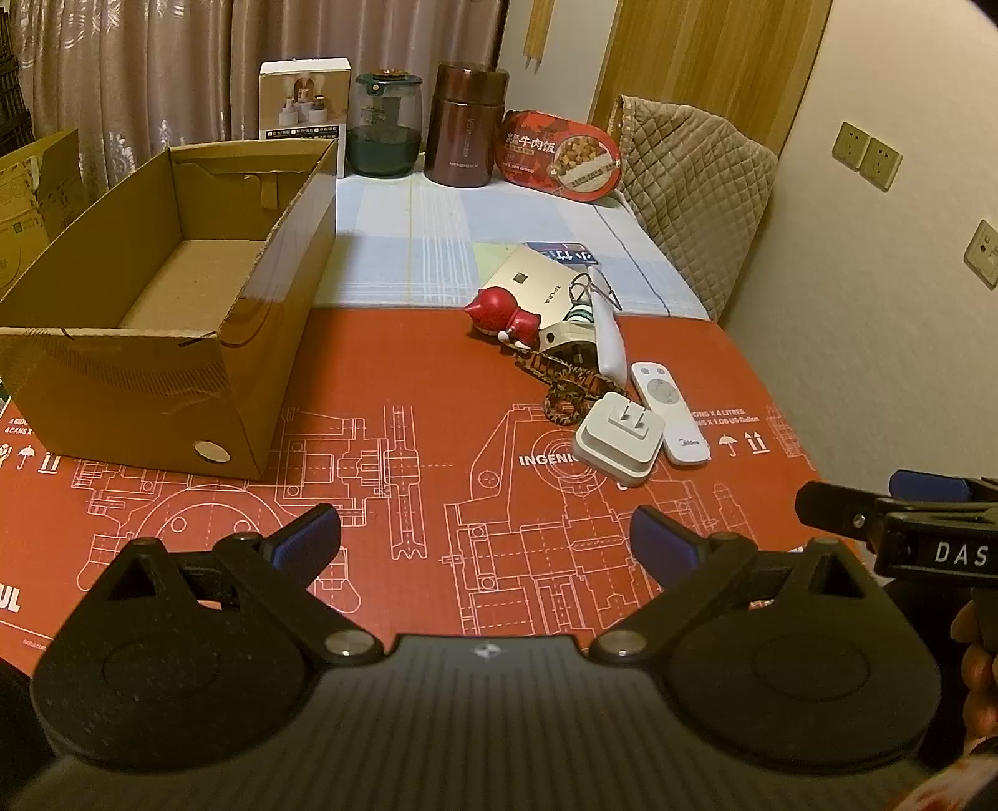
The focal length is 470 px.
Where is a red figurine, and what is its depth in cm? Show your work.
Position in the image: (493, 310)
Opposite edges: (476, 296), (535, 344)
Size in the image = √((535 − 476)² + (344 − 296)²) = 76 px
Actual size ≈ 7.0 cm
Distance from the camera = focal length × actual size ÷ size in the image = 470 × 7.0 ÷ 76 = 43.3 cm
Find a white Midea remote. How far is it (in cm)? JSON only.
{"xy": [687, 446], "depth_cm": 35.9}
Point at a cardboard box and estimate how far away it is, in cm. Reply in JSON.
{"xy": [150, 333], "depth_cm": 19.1}
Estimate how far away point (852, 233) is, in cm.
69.1
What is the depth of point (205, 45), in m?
0.988
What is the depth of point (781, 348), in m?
0.933
